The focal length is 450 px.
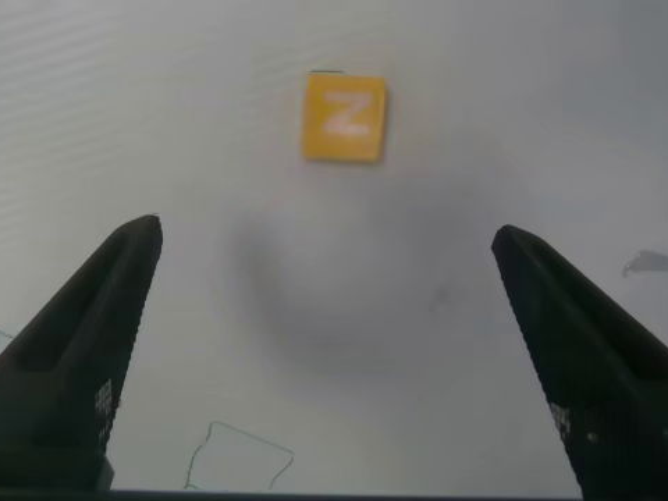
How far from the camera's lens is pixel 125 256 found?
101 mm

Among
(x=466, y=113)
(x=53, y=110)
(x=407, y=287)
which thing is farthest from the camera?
(x=407, y=287)

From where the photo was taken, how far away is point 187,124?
0.174 metres

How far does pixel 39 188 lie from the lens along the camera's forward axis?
17.4cm

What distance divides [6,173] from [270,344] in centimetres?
13.5

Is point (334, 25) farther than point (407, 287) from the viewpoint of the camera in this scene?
No

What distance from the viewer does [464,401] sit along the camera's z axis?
0.799ft

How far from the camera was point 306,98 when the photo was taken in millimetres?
166

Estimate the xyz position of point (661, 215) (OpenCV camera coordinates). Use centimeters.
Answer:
(14.9, -1.6, 22.0)

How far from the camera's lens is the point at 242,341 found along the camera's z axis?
8.36 inches

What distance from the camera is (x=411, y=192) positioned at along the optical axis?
199 millimetres

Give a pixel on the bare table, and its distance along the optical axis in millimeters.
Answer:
(57,124), 167 millimeters

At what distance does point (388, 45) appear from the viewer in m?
0.176

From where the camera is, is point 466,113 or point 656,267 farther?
point 656,267

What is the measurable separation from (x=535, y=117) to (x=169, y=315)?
180 millimetres

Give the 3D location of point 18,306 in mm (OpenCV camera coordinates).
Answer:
(-142, 25, 190)

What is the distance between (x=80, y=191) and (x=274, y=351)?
113 mm

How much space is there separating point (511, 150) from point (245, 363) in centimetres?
15.4
